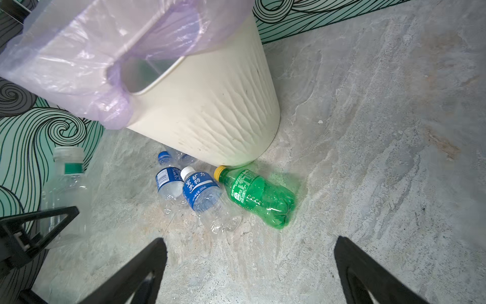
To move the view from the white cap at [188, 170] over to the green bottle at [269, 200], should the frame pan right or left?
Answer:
right
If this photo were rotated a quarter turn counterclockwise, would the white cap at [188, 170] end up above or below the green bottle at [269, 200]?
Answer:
below
